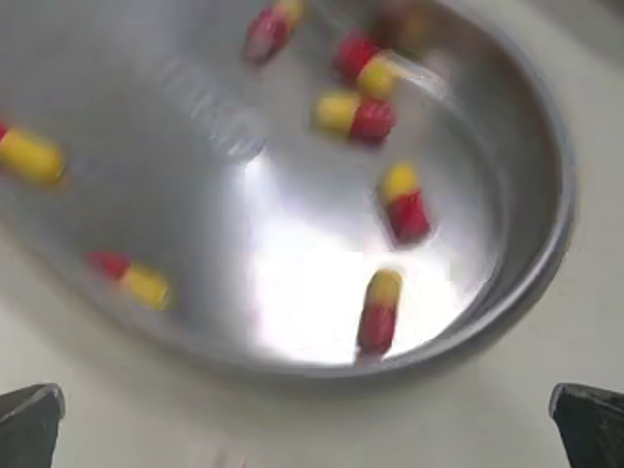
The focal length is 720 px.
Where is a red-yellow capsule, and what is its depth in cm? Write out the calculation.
Location: (140, 280)
Endpoints: (96, 253), (169, 301)
Size in the image = sqrt((169 - 96)^2 + (301 - 253)^2) = 87 px
Real size ≈ 2.0 cm
Depth = focal length * real size / size in the image = 720 * 2.0 / 87 = 16.6 cm
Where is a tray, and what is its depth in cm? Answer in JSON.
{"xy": [200, 175], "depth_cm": 16.9}
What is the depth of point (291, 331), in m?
0.157
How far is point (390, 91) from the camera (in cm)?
17.5
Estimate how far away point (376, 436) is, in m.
0.153
